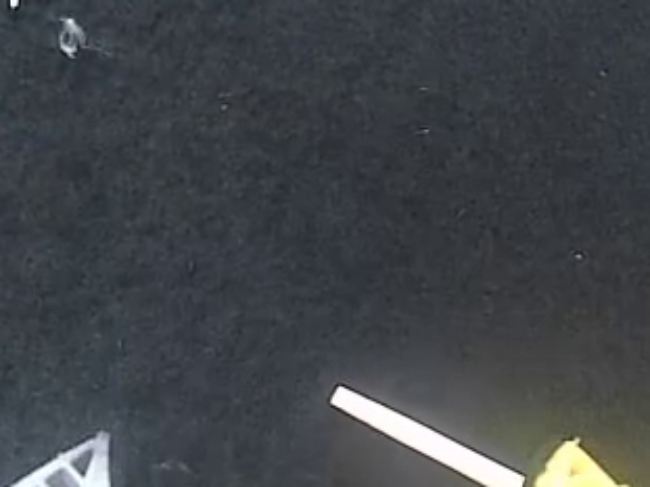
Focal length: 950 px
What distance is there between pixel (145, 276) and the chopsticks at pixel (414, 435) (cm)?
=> 6.9 cm
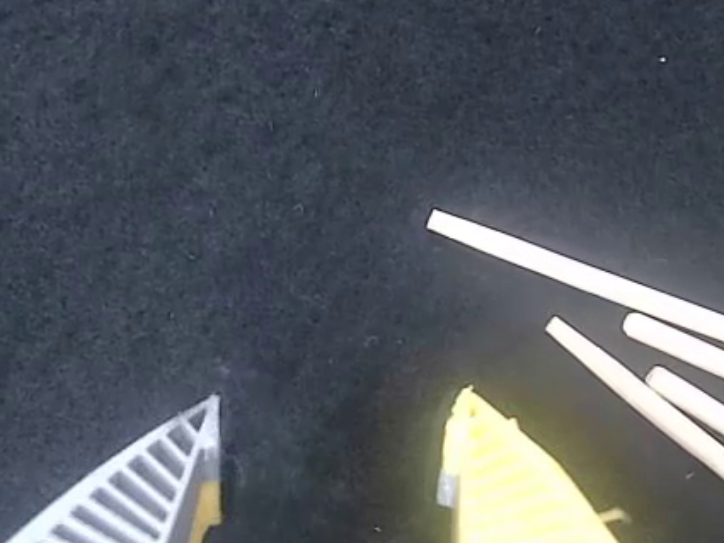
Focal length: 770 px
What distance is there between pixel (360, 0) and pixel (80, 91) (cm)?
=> 6.8 cm
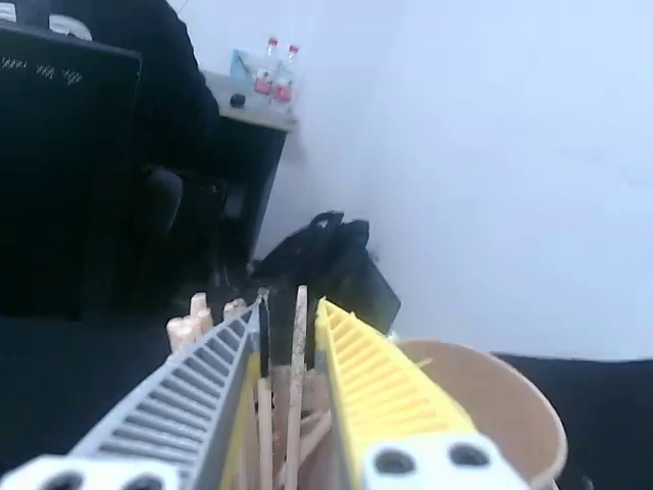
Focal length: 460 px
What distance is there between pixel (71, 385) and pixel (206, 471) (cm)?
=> 32.7 cm
